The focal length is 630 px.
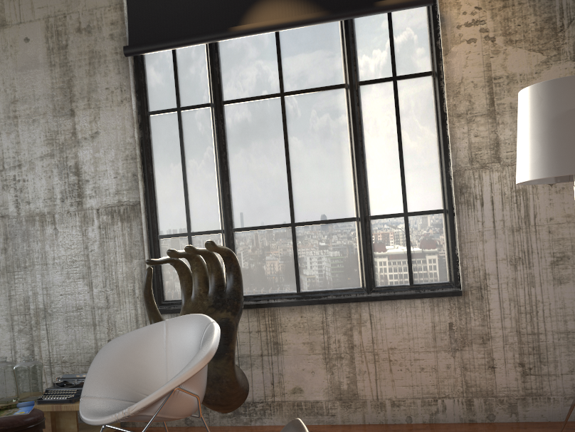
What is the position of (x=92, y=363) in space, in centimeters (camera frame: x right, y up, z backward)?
(-120, -91, -386)

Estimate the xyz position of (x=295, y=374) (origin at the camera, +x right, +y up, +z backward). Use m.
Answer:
(0.06, -1.24, -4.88)

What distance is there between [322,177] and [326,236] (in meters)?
0.46

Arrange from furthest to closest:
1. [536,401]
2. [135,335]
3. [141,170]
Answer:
1. [141,170]
2. [536,401]
3. [135,335]

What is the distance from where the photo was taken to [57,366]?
5409 millimetres

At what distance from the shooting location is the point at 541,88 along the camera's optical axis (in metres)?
3.73

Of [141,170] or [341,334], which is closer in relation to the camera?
[341,334]

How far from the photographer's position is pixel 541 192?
4.47 m

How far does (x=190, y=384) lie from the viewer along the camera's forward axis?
343 cm

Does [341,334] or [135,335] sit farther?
[341,334]

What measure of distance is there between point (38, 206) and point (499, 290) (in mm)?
3866

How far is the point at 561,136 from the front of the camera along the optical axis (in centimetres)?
362

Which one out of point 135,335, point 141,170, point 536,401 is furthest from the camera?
point 141,170

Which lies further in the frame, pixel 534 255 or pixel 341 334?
pixel 341 334

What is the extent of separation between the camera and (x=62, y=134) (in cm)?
544

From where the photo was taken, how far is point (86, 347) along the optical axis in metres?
5.34

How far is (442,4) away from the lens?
4681mm

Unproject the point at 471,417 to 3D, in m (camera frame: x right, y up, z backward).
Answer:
(1.35, -1.48, -4.54)

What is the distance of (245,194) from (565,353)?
268 cm

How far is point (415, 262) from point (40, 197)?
322 centimetres

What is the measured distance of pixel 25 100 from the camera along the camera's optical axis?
554 cm

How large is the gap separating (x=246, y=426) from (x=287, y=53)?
9.76 ft

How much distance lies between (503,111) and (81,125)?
340 cm
